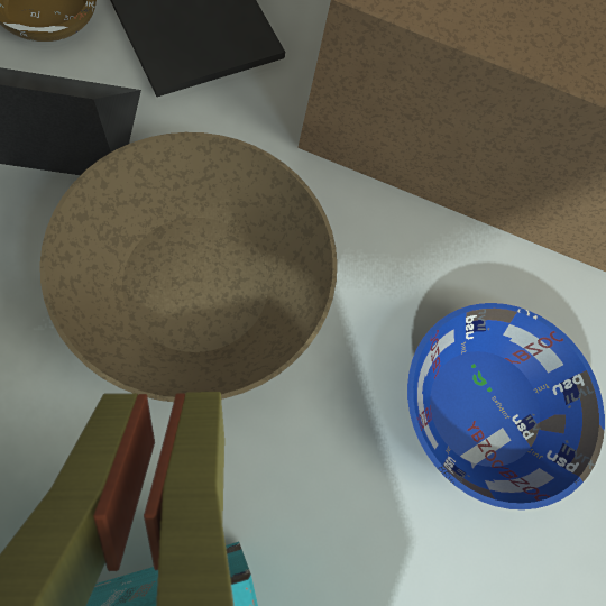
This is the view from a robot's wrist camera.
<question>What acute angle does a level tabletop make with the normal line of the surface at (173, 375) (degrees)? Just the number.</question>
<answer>41</answer>
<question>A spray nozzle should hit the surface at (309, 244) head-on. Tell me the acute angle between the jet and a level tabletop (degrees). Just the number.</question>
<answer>39</answer>
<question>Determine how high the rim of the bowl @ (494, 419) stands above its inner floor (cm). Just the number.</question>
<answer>2</answer>
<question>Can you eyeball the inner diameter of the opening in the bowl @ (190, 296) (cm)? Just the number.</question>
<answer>11</answer>
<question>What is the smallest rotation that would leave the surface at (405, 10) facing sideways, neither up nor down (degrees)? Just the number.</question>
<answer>90</answer>
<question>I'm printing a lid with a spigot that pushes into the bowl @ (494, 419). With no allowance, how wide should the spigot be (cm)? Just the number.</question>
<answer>8</answer>
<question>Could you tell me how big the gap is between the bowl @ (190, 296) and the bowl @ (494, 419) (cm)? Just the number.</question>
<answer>4</answer>
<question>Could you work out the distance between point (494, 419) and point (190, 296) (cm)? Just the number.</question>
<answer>14</answer>
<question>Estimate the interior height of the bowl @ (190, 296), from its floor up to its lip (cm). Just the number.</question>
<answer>3</answer>
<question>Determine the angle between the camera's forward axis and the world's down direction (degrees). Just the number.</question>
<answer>21</answer>
